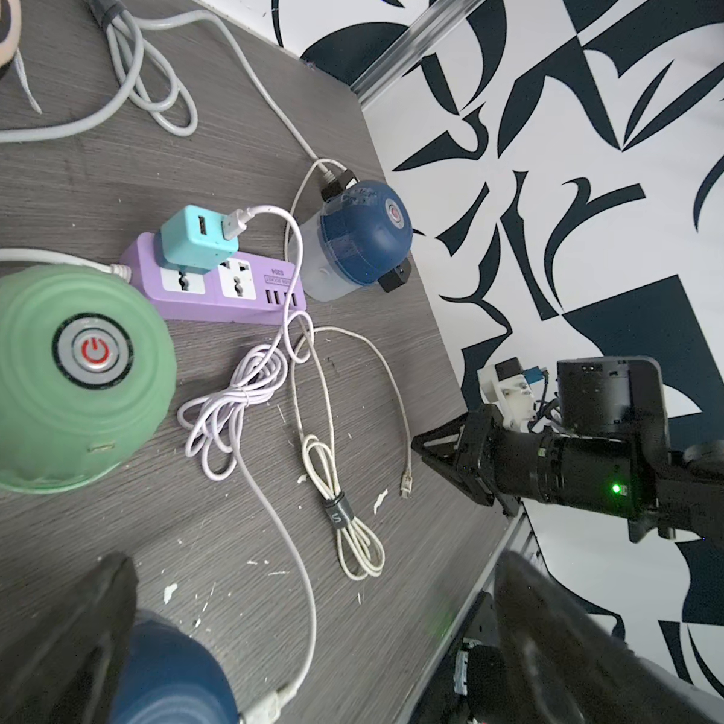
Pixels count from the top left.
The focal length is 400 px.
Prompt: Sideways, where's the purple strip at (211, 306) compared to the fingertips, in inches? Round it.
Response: Something like 3in to the left.

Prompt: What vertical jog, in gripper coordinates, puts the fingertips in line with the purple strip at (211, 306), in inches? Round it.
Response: The gripper should go 1in down.

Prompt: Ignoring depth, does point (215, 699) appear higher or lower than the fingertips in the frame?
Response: In the frame, point (215, 699) appears lower than the fingertips.

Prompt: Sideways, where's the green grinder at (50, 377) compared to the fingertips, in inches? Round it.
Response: Something like 4in to the left.

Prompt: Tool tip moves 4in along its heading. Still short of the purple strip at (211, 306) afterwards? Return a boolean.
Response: True

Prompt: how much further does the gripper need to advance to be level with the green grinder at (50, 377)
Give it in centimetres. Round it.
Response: Approx. 6cm.

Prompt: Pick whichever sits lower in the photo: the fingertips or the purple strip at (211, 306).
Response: In the photo, the fingertips appear lower than the purple strip at (211, 306).

